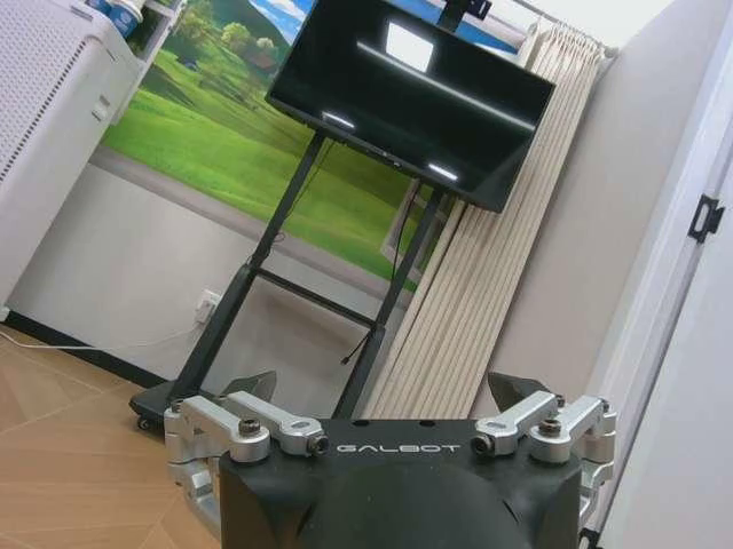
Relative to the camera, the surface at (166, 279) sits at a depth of 1.74 m.
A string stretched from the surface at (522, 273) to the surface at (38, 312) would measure 1.90 m.
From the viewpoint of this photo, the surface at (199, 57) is 1.83 m away.
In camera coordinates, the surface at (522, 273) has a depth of 1.84 m.
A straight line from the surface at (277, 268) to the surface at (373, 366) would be 0.55 m long.
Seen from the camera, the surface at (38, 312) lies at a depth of 1.69 m.
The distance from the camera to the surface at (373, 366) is 1.78 m.
